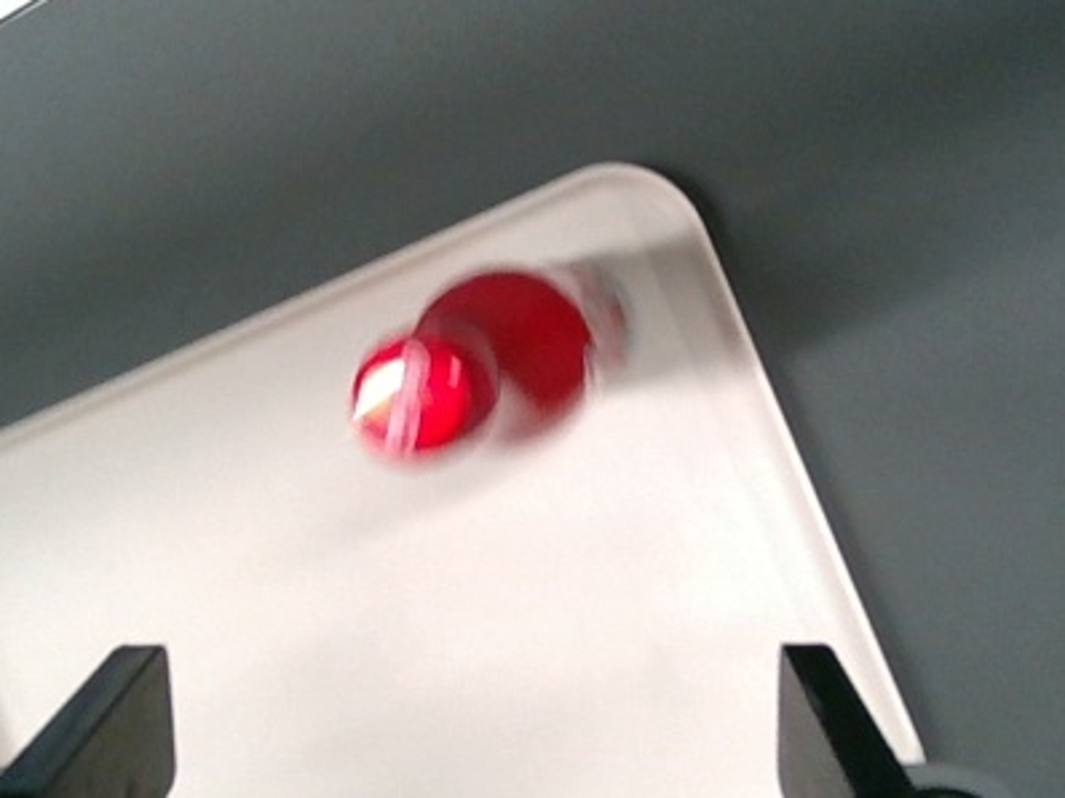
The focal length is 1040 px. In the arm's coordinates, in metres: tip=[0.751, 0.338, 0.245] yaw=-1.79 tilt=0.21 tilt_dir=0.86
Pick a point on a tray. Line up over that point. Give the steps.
Tray: at (303, 660)
Where the gripper would land: (629, 426)
Gap right in the picture ~ -0.137 m
Gap up in the picture ~ -0.100 m
Picture right, in the arm's axes = (cos(yaw), sin(yaw)) = (cos(-1.79), sin(-1.79)) = (-0.217, -0.976)
Picture up, in the arm's axes = (-sin(yaw), cos(yaw)) = (0.976, -0.217)
Move = gap right * picture right + gap up * picture up = -0.137 * (-0.217, -0.976) + (-0.100) * (0.976, -0.217) = (-0.068, 0.155) m
Goal = tip + move = (0.751, 0.338) + (-0.068, 0.155) = (0.683, 0.493) m
Length of the move = sqrt((-0.068)**2 + 0.155**2) = 0.169 m
Lined up before moving (within 0.02 m)? 0.169 >= 0.02, so no
